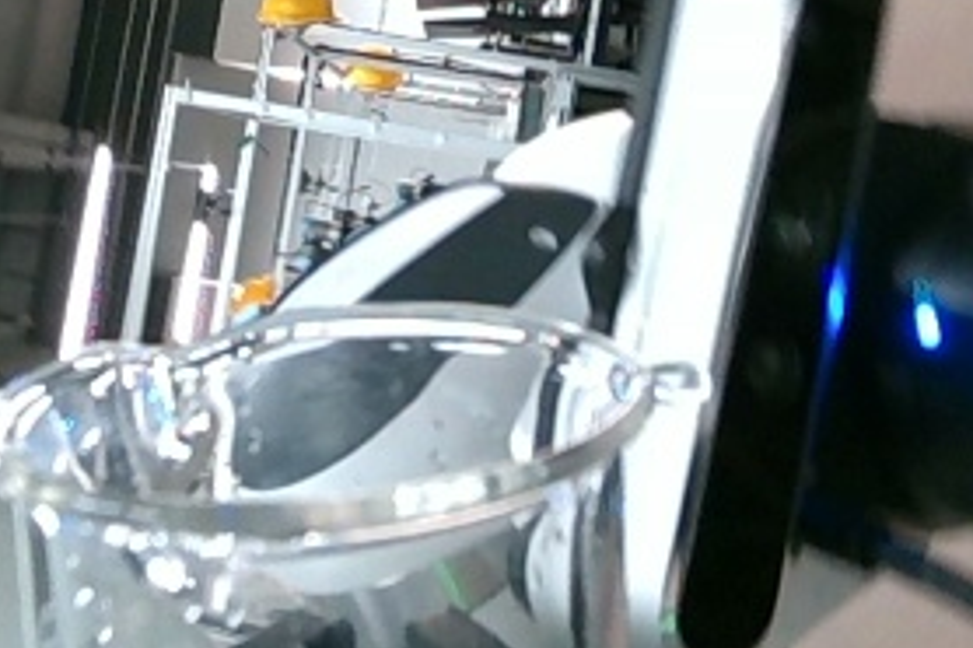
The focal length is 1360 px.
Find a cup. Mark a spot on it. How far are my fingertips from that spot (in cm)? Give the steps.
Where the fingertips would meet: at (390, 621), depth ≈ 16.4 cm
Cup: at (327, 597), depth ≈ 9.6 cm
Ahead = object depth - fingertip depth = 9.6 - 16.4 = -6.8 cm
Right of the fingertips ≈ 0.0 cm
Down from the fingertips ≈ -2.7 cm
Straight-line distance = sqrt(ahead^2 + right^2 + down^2) = sqrt((-6.8)^2 + 0.0^2 + (-2.7)^2) = 7.3 cm
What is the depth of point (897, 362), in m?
0.210
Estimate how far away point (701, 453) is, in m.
0.182
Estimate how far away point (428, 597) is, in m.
0.097
